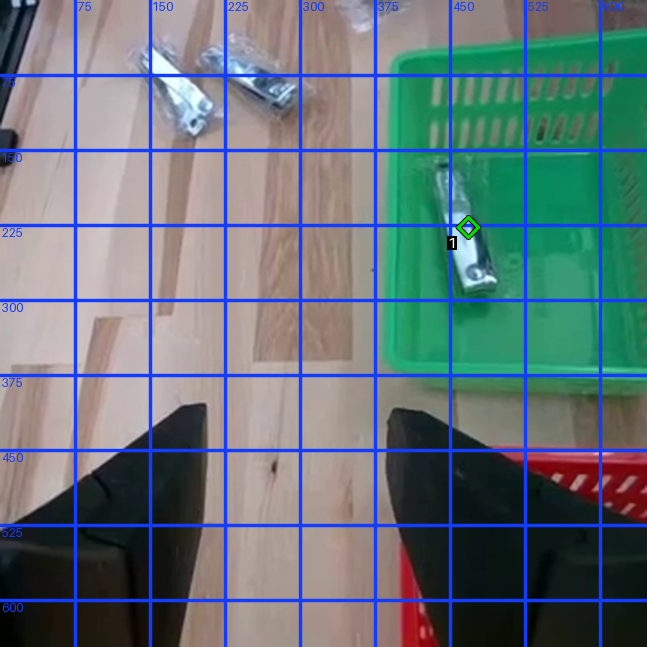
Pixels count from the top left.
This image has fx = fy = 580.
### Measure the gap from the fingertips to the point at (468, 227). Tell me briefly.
19.3 centimetres in a straight line.

